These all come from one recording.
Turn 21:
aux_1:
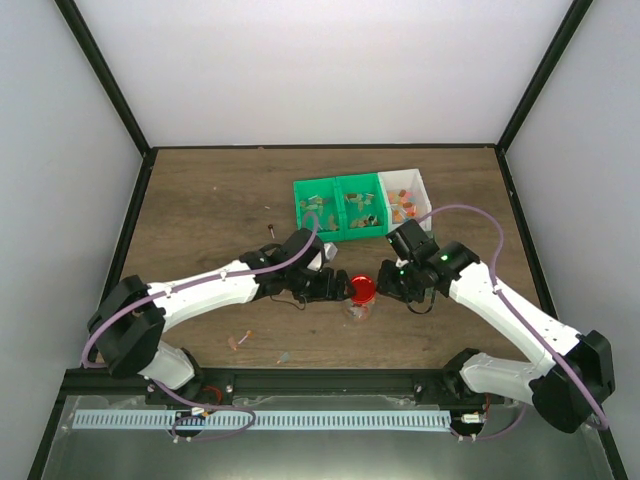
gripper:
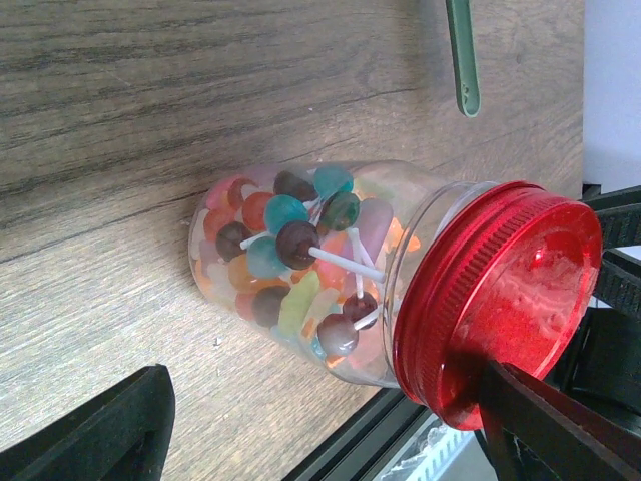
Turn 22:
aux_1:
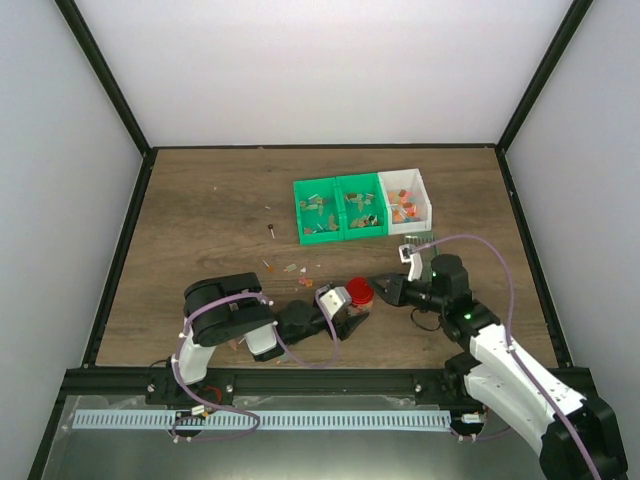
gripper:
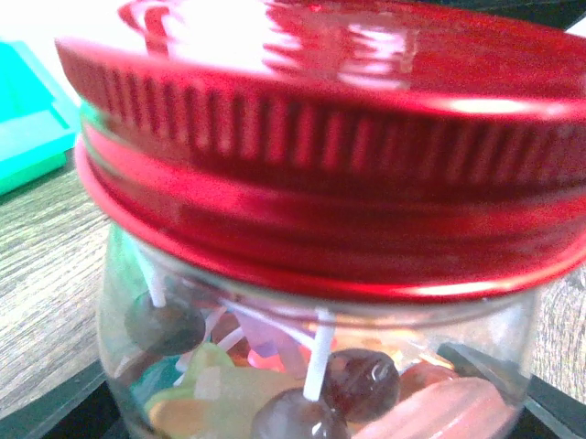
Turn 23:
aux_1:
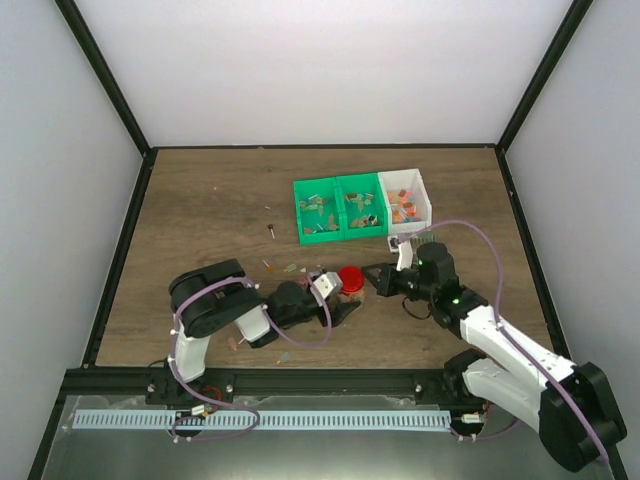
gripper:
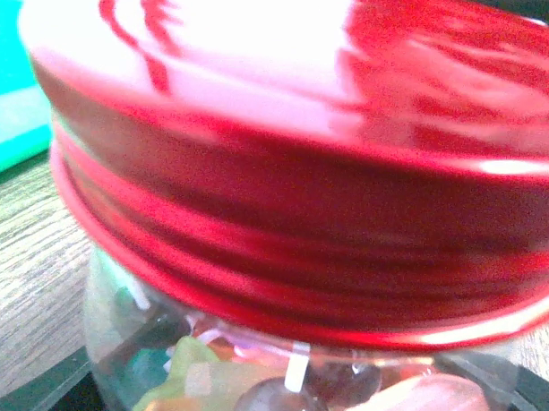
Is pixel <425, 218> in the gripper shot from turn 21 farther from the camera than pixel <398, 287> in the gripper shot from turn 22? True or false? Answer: False.
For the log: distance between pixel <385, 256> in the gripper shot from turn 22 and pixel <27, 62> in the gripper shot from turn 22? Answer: About 24.7 cm.
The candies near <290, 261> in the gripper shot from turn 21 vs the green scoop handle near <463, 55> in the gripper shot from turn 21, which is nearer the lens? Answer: The candies.
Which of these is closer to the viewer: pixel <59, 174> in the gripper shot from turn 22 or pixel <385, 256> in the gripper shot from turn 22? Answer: Pixel <385, 256> in the gripper shot from turn 22.
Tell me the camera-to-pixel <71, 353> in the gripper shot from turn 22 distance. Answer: About 14.5 cm.
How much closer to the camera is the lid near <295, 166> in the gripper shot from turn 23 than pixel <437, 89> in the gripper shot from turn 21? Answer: 16.2 cm.
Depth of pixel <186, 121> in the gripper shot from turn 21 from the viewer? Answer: About 16.9 cm.
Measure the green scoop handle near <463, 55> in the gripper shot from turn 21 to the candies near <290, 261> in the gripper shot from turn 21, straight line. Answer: About 21.5 cm.
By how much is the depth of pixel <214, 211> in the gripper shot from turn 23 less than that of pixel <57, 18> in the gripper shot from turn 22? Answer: 22.8 cm.
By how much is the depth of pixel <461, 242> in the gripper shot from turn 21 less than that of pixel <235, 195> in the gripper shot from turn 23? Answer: 3.5 cm.
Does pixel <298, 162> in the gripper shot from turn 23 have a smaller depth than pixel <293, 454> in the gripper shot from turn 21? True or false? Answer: True.
